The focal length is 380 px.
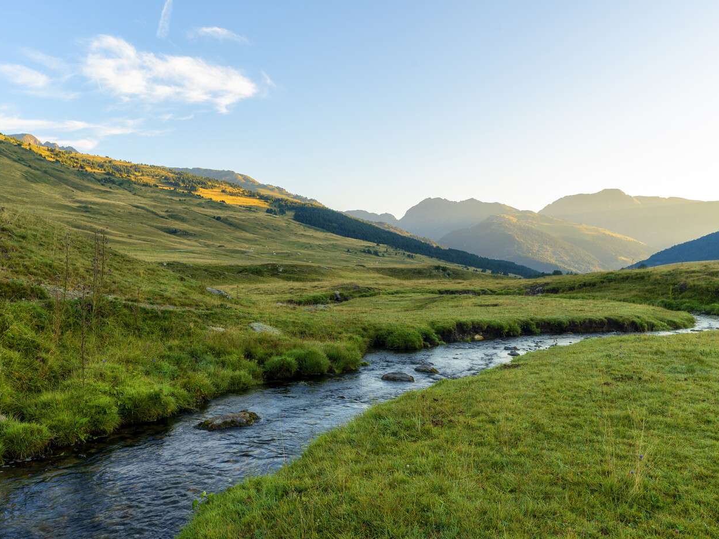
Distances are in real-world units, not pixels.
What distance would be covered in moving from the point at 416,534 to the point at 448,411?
823 cm

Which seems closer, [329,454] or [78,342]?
[329,454]

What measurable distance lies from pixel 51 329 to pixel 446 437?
20.5 meters

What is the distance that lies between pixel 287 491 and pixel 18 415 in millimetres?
12496

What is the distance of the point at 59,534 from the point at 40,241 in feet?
83.8

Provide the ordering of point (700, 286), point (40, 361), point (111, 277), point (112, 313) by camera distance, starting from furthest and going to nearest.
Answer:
point (700, 286), point (111, 277), point (112, 313), point (40, 361)

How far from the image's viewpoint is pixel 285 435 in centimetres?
1638

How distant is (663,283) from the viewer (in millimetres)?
78885

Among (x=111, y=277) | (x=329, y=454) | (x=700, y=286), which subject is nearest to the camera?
(x=329, y=454)

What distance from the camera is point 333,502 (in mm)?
9006

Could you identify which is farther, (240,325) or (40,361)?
(240,325)

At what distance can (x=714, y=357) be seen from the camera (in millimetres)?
21795

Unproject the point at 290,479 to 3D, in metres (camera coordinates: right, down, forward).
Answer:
(-1.94, 5.95, 10.83)

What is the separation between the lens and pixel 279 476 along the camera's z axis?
37.1 ft

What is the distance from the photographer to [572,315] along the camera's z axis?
161 feet

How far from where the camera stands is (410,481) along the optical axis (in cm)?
975

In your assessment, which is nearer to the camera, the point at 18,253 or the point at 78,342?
the point at 78,342

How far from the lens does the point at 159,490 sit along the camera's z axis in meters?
12.3

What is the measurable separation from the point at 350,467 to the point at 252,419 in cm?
876

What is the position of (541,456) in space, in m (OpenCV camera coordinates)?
(5.24, 5.41, 10.92)

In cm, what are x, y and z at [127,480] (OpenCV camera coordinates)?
(-776, 707, 1292)

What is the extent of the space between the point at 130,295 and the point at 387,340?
72.8 feet

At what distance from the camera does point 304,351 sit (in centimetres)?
2741
